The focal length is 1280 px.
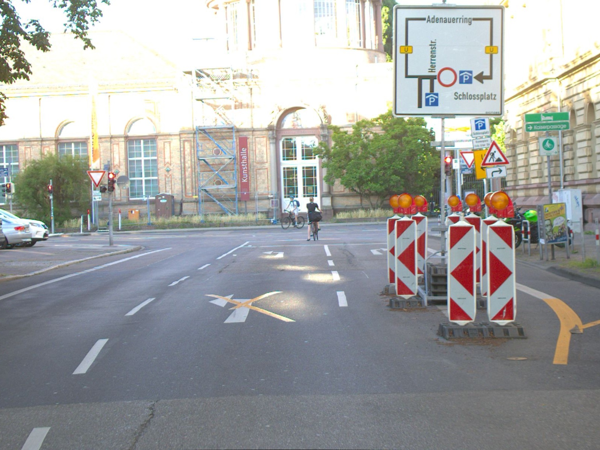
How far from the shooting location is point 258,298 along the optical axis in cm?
1959

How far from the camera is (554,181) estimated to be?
50.5m

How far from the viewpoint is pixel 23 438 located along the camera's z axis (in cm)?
833

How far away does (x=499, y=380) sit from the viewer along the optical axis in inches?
423

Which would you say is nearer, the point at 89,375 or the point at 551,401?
the point at 551,401

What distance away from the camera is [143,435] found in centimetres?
831

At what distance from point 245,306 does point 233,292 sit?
2.89 meters

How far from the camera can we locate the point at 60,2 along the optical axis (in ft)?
107

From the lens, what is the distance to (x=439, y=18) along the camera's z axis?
18482mm

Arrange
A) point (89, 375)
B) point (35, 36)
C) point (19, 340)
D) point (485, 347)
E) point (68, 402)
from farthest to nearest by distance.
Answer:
point (35, 36), point (19, 340), point (485, 347), point (89, 375), point (68, 402)

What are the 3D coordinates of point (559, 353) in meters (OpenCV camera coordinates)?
(2.52, 1.25, 12.56)

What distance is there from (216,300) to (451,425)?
36.8 feet

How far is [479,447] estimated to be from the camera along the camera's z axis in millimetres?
7877

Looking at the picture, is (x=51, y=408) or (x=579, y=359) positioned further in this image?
(x=579, y=359)

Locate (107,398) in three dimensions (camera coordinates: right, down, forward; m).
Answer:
(-1.50, 1.35, 10.05)

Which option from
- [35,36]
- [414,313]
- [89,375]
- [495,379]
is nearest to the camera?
[495,379]

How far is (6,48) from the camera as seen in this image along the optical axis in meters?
25.7

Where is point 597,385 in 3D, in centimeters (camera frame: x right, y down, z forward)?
(239, 128, 1037)

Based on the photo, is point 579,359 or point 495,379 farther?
point 579,359

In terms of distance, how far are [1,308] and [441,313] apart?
7.65 meters

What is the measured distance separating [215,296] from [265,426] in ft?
38.8

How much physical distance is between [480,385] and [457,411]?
1.37 metres

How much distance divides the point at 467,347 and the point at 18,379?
14.9 ft
